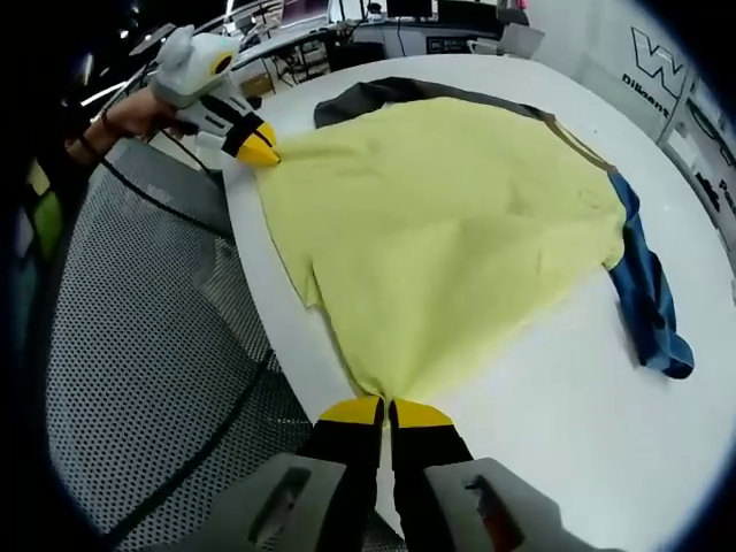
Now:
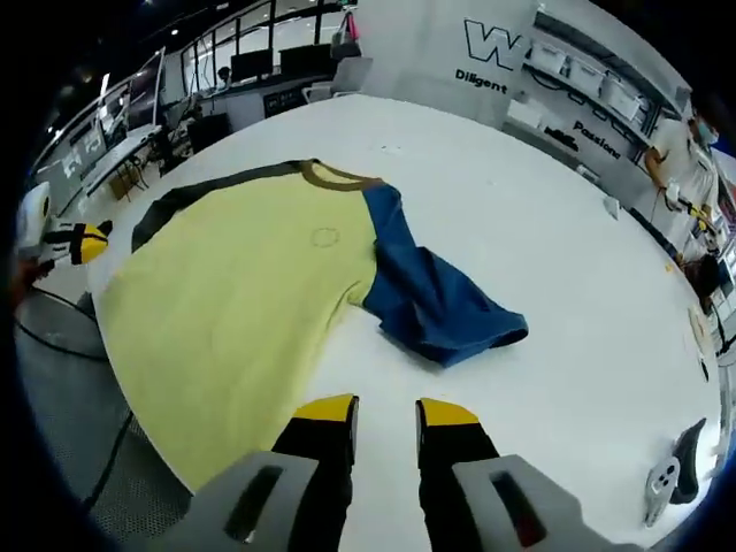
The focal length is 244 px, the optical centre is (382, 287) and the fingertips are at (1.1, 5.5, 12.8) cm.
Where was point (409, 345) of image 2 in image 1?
[632, 330]
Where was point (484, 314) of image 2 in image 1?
[675, 337]
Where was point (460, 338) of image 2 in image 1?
[668, 346]
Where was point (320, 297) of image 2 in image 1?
[588, 247]
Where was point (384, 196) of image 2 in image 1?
[624, 187]
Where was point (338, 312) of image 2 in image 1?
[594, 267]
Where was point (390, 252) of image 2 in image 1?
[637, 241]
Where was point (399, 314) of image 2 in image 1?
[635, 298]
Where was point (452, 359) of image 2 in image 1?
[651, 361]
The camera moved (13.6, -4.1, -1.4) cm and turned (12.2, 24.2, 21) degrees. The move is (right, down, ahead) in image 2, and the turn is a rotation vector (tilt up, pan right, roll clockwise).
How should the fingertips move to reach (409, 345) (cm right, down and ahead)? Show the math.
Same point in image 1: (632, 330)
Lens distortion: too large to triangulate
Estimated depth ≈ 20.1 cm
Right of the camera = (x - centre x) × depth / focal length = (409 - 382) × 20.1 / 244 = 2.2 cm
Down from the camera = (y - centre y) × depth / focal length = (345 - 287) × 20.1 / 244 = 4.8 cm
From the fingertips = (right, down, depth) - fingertips = (2.2, 4.8, 20.1) - (1.1, 5.5, 12.8) = (1.1, -0.7, 7.3) cm
If I closed now, would that point be between the fingertips? no
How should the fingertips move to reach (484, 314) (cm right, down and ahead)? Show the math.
Same point in image 1: (675, 337)
Lens distortion: too large to triangulate
Estimated depth ≈ 19.6 cm
Right of the camera ≈ 8.8 cm
Down from the camera ≈ 2.3 cm
From the fingertips = (right, down, depth) - fingertips = (8.8, 2.3, 19.6) - (1.1, 5.5, 12.8) = (7.7, -3.2, 6.8) cm
If I closed now, would that point be between the fingertips? no
